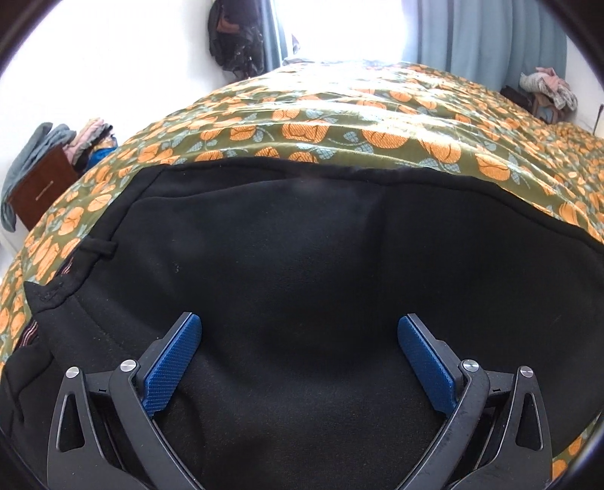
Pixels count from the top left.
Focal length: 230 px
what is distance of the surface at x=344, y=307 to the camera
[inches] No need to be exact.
Somewhere near 4 inches.
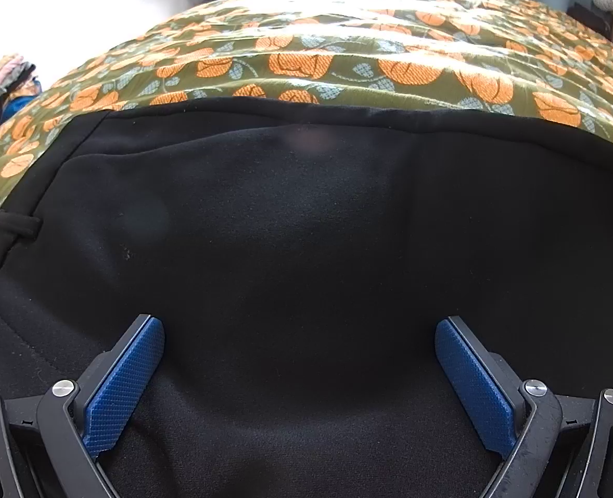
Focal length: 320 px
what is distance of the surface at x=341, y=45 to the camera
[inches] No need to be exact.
Somewhere near 8 inches.
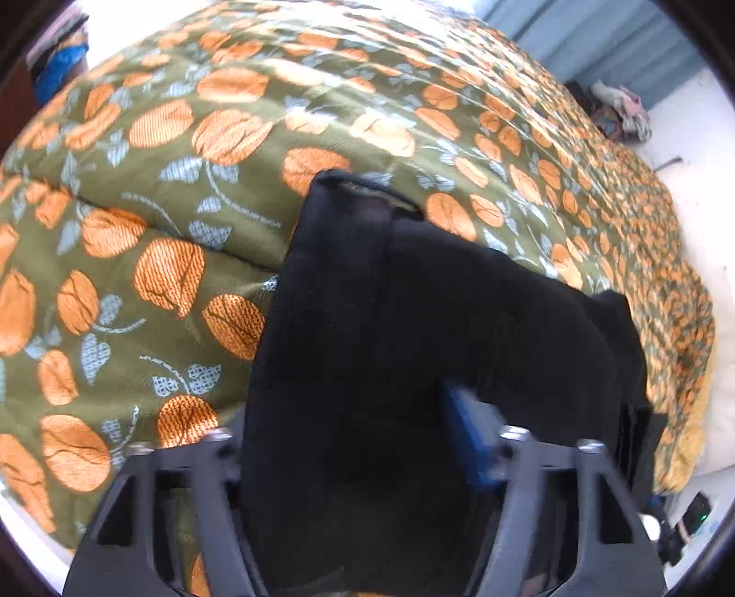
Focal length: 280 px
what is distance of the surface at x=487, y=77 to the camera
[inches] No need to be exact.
Somewhere near 12 inches.
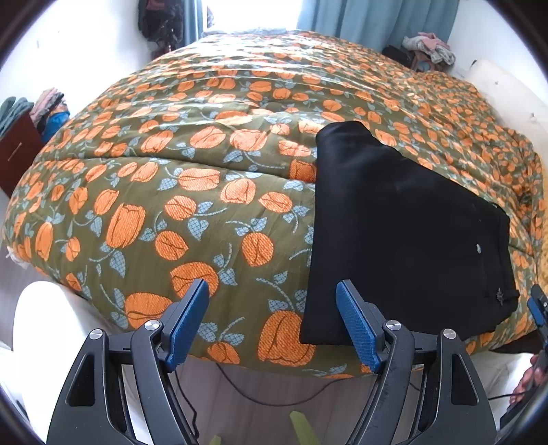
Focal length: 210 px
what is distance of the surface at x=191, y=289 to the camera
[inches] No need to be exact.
Somewhere near 4 inches.
